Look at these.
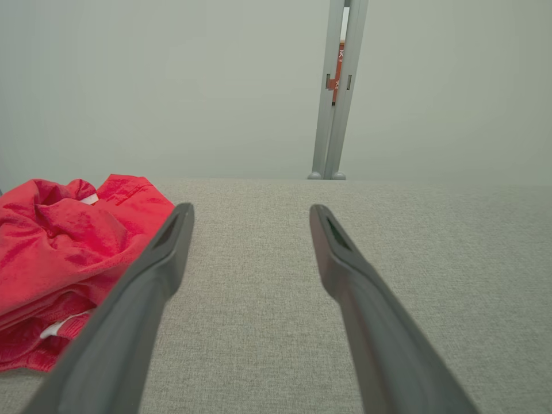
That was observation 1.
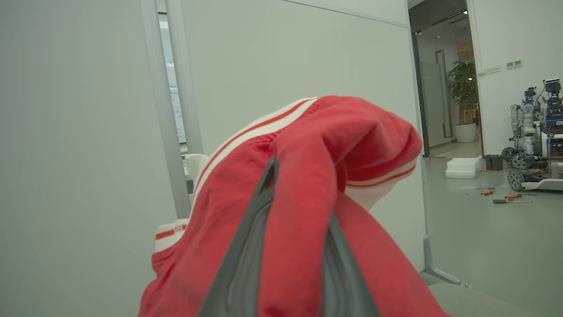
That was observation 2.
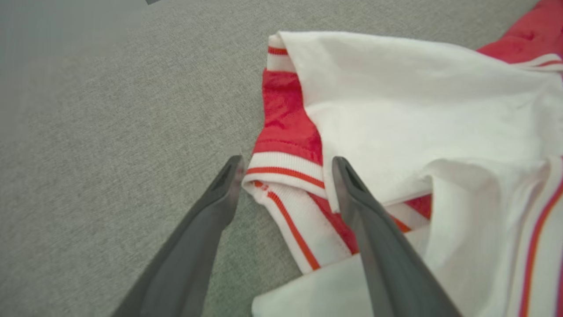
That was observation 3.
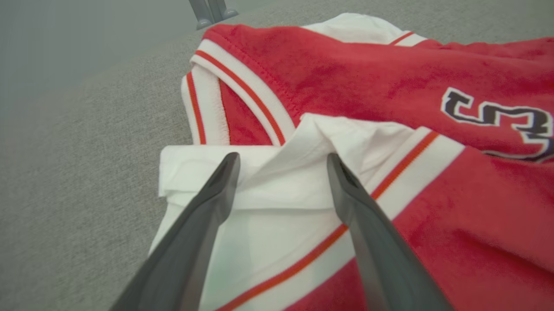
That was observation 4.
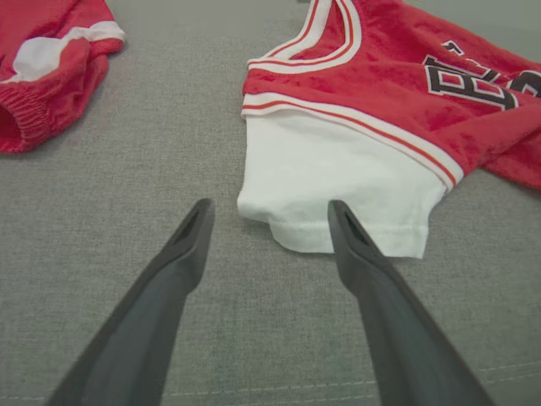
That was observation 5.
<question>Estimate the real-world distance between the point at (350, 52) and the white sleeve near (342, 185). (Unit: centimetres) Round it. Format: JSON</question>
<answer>{"estimate_cm": 17}</answer>
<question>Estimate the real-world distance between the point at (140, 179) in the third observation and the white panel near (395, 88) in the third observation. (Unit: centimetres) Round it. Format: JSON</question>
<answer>{"estimate_cm": 15}</answer>
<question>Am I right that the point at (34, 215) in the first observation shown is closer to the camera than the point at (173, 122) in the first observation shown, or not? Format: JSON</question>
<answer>{"estimate": true}</answer>
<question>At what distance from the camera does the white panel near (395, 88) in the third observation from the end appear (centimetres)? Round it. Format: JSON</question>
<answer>{"estimate_cm": 11}</answer>
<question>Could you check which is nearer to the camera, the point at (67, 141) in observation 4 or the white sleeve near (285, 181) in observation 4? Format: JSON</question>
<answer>{"estimate": "white sleeve near (285, 181) in observation 4"}</answer>
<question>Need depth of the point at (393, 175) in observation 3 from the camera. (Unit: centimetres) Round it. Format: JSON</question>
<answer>{"estimate_cm": 10}</answer>
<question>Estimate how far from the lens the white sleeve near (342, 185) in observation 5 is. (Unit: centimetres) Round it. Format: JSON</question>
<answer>{"estimate_cm": 16}</answer>
